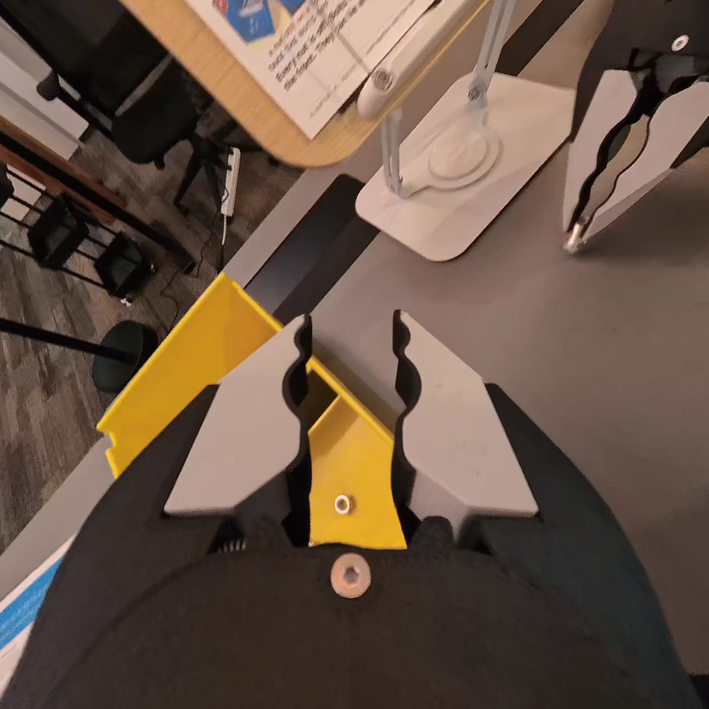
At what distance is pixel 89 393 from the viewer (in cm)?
171.5

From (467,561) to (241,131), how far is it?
7.690ft

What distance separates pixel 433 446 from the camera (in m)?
0.07

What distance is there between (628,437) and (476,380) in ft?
0.77

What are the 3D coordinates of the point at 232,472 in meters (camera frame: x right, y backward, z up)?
(-0.026, -0.069, -0.025)

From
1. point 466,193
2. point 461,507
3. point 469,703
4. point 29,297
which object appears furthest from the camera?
point 29,297

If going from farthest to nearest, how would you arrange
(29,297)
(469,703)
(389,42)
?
(29,297) > (389,42) > (469,703)

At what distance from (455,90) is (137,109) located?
1.61 metres

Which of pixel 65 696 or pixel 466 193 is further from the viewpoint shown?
pixel 466 193

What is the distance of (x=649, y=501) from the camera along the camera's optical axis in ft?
0.76

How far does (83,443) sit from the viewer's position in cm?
162.0

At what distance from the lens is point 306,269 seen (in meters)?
0.42

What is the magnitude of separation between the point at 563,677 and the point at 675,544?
0.28 m

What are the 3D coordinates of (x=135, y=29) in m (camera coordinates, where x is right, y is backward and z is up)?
(-0.908, -1.321, 1.350)

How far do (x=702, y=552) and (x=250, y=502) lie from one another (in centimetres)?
30.6

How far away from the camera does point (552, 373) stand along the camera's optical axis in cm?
27.7

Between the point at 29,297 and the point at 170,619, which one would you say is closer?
the point at 170,619

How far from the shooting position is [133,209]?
2.10m

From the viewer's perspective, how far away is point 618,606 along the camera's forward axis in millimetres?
50

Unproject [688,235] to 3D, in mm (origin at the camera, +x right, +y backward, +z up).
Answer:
(273, -264, 98)

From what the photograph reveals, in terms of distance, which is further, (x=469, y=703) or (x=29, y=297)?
(x=29, y=297)

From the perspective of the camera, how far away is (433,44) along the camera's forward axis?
0.667 ft

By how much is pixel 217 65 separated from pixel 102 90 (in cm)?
185.5
